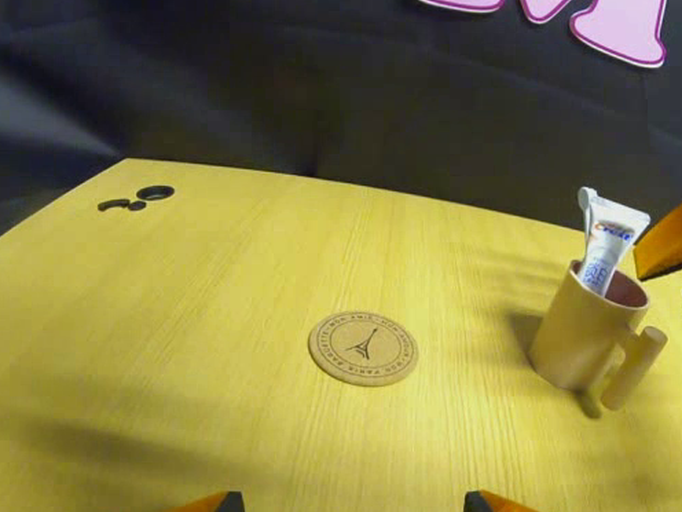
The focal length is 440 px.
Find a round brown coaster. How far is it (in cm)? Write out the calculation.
Pixel: (365, 347)
Endpoints: (308, 340), (417, 356)
Size in pixels = √((417 - 308)² + (356 - 340)²) = 110 px
Real size ≈ 9.2 cm
Distance from the camera = focal length × real size / size in pixels = 440 × 9.2 / 110 = 36.8 cm
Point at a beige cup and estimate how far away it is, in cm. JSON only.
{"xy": [590, 322], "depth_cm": 31.6}
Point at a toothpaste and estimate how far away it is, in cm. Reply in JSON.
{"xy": [615, 223], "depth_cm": 29.5}
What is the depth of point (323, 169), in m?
0.61
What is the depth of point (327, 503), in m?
0.24
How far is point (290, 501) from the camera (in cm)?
23.9
